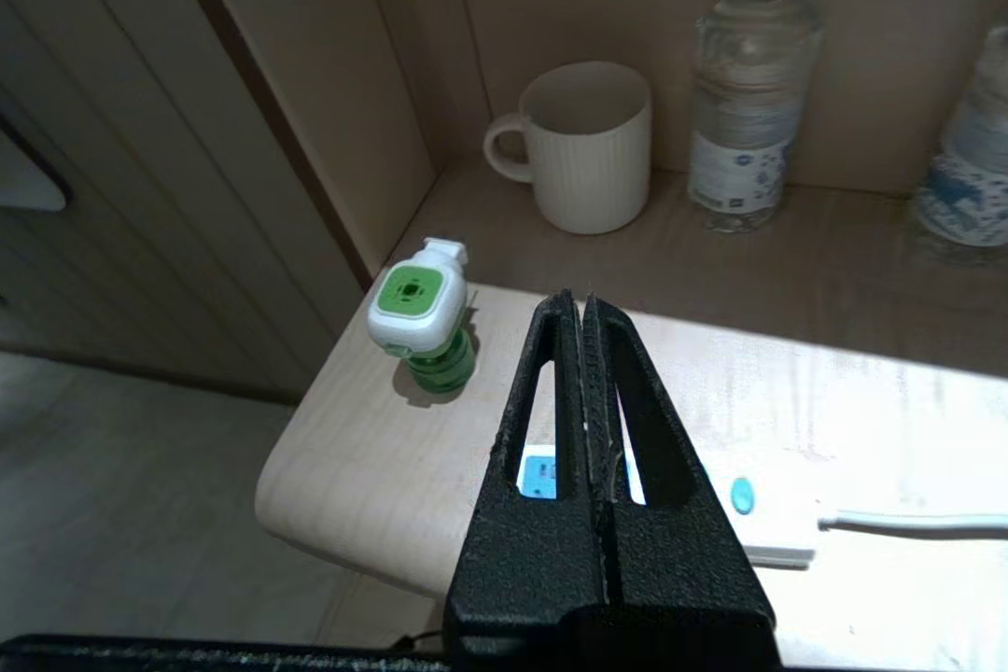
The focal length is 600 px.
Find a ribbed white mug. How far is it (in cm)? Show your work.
Location: (582, 118)
Edge pixels: (529, 85), (646, 198)
Size in pixels = sqrt((646 - 529)^2 + (198 - 85)^2) = 163 px
Actual size: about 11.7 cm
Depth = focal length * actual size / size in pixels = 600 * 11.7 / 163 = 43.1 cm
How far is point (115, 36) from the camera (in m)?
0.589
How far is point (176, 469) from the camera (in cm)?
121.8
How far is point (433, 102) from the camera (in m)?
0.496
